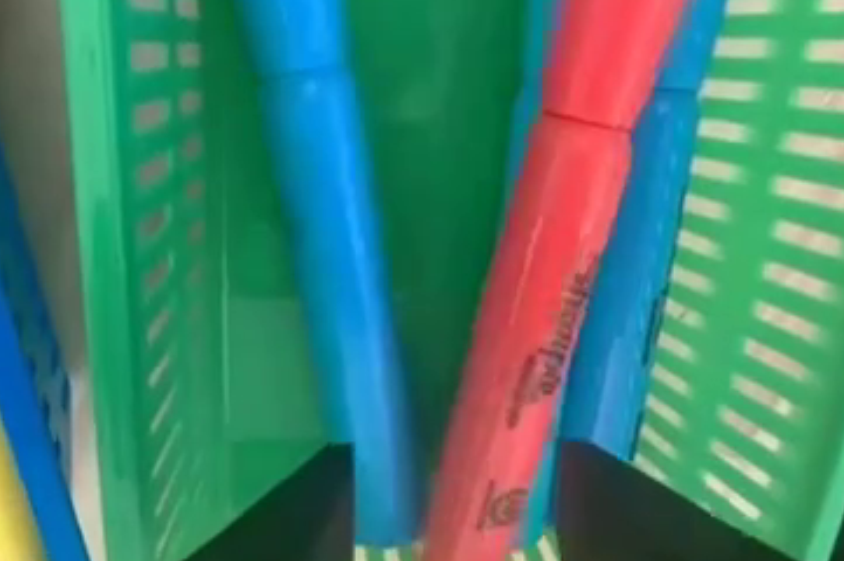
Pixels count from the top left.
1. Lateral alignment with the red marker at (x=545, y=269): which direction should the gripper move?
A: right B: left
A
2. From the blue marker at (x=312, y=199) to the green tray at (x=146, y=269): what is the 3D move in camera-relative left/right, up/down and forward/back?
0.018m to the left, 0.014m down, 0.026m back.
